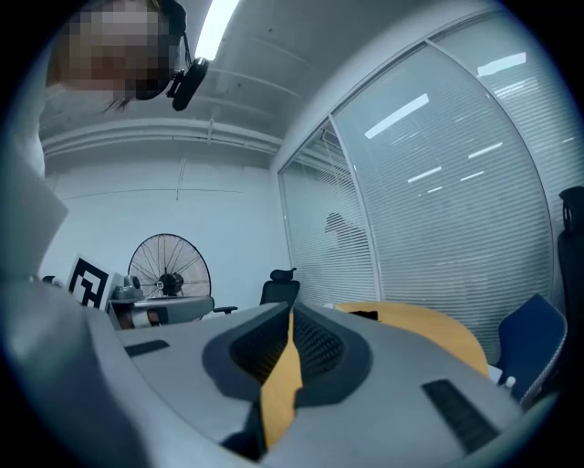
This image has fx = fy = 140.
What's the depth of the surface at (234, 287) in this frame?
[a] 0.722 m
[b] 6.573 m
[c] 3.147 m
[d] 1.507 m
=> [d] 1.507 m
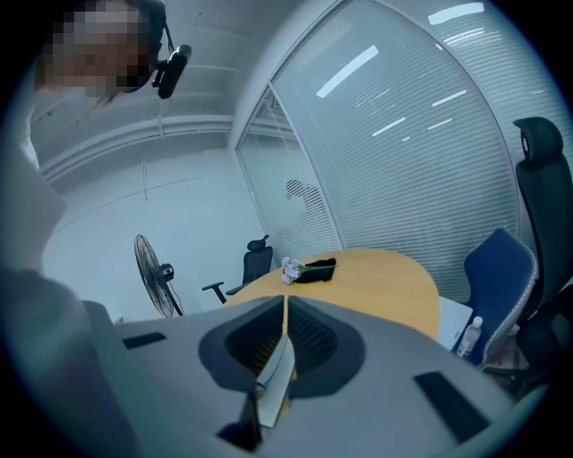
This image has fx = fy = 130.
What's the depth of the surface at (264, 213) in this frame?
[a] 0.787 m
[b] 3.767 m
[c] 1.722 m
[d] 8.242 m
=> [c] 1.722 m
